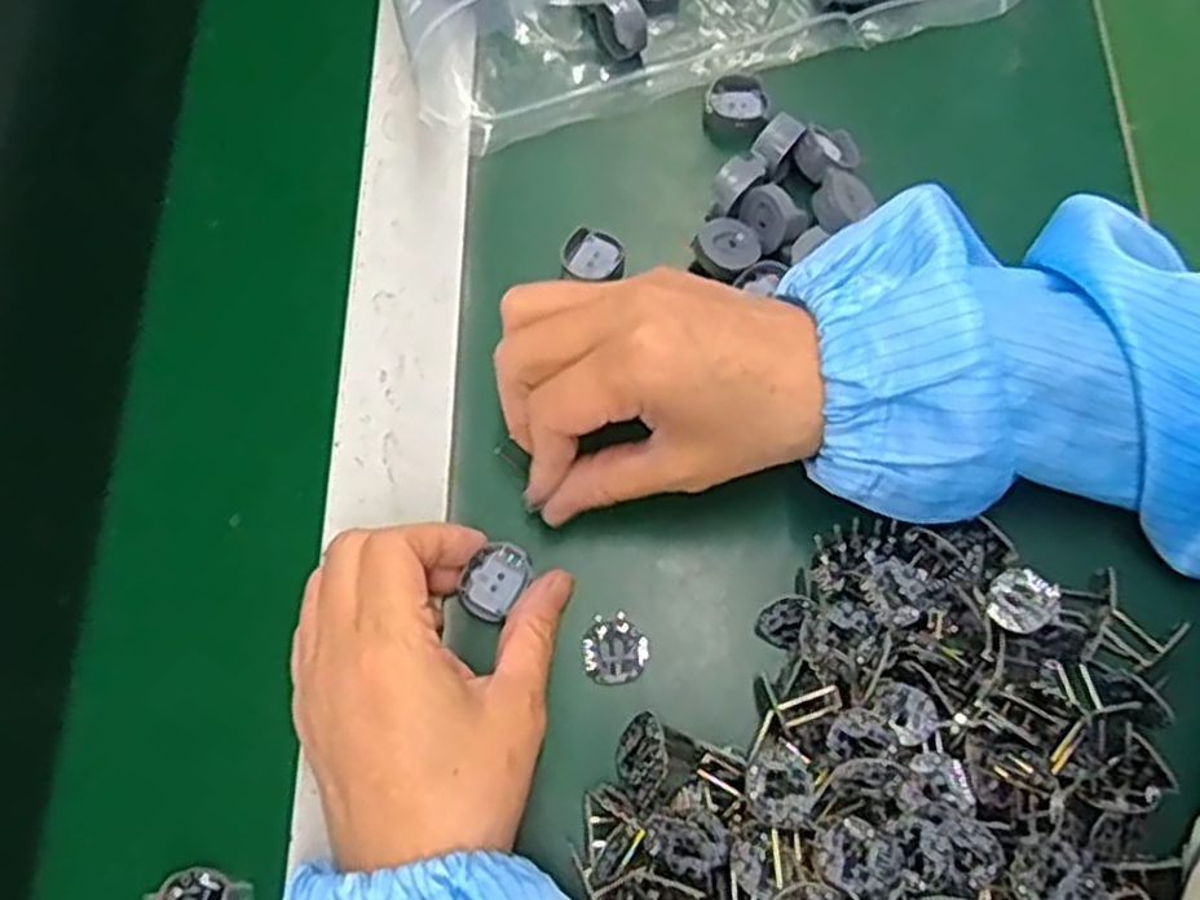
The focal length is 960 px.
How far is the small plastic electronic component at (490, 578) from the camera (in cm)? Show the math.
Edge pixels: (517, 546), (470, 615)
Real span ~ 3.1 cm
Span in the image = sqrt((517 - 470)**2 + (615 - 546)**2) = 83 px
Distance from the camera = focal length * real span / span in the image = 960 * 3.1 / 83 = 35.9 cm
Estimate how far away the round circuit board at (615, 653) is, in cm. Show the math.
Edge pixels: (617, 612), (616, 685)
Real span ~ 2.7 cm
Span in the image = sqrt((617 - 616)**2 + (685 - 612)**2) = 73 px
Distance from the camera = focal length * real span / span in the image = 960 * 2.7 / 73 = 35.5 cm
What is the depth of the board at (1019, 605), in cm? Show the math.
Edge pixels: (985, 600), (1060, 600)
Real span ~ 2.7 cm
Span in the image = 1060 - 985 = 75 px
Distance from the camera = focal length * real span / span in the image = 960 * 2.7 / 75 = 34.6 cm
